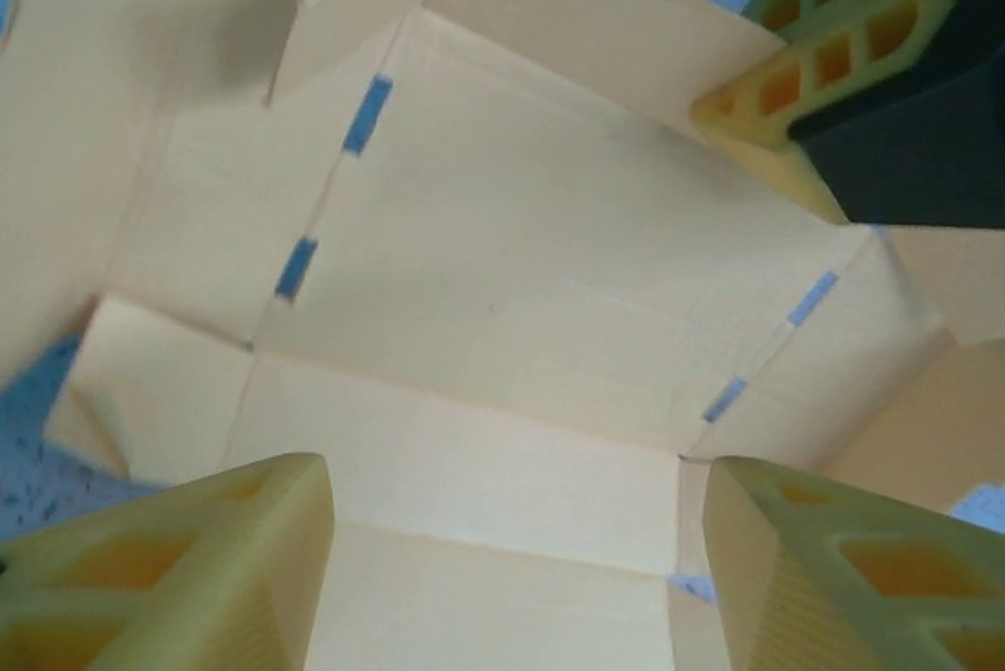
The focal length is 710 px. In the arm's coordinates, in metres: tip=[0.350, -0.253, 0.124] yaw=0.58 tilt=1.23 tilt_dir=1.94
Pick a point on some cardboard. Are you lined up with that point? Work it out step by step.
Cardboard: at (395, 218)
Going straight down, the gripper lands at: (289, 637)
Gap right in the image ≈ -0.008 m, after correcting for the viewing angle (in raw pixels, the point is right of the landing spot)
Gap up in the image ≈ 0.081 m
Image right, in the arm's axes = (cos(yaw), sin(yaw)) = (cos(0.58), sin(0.58)) = (0.836, 0.548)
Image up, in the arm's axes = (-sin(yaw), cos(yaw)) = (-0.548, 0.836)
Move = gap right * image right + gap up * image up = -0.008 * (0.836, 0.548) + 0.081 * (-0.548, 0.836) = (-0.051, 0.063) m
New position = tip + move = (0.350, -0.253) + (-0.051, 0.063) = (0.299, -0.190) m
Distance to move = sqrt((-0.051)^2 + 0.063^2) = 0.081 m
Lined up (within 0.02 m)? 0.081 >= 0.02, so no
